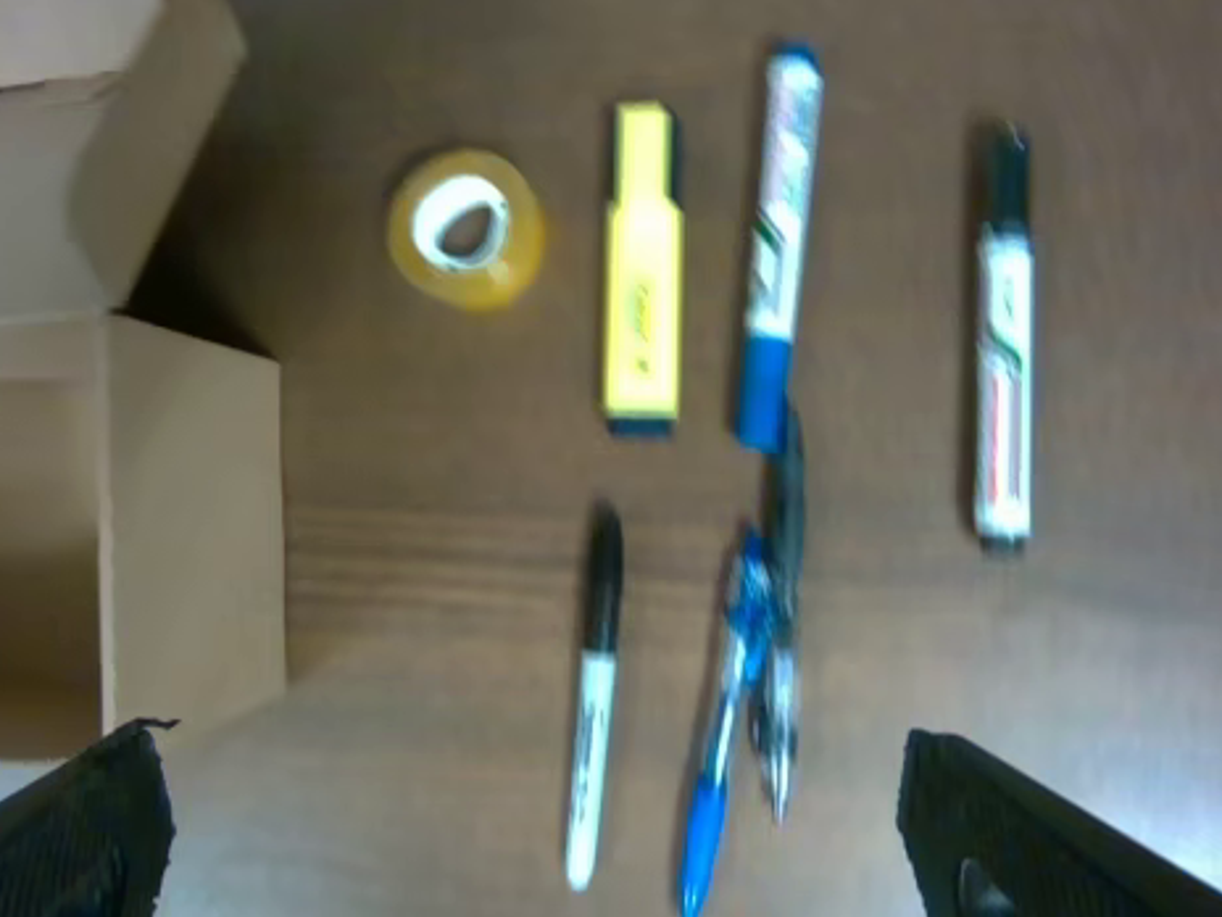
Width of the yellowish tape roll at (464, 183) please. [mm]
58 mm
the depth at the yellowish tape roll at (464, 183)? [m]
0.316 m
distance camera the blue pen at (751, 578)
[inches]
11.8 in
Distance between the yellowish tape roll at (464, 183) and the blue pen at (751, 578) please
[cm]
17.7 cm
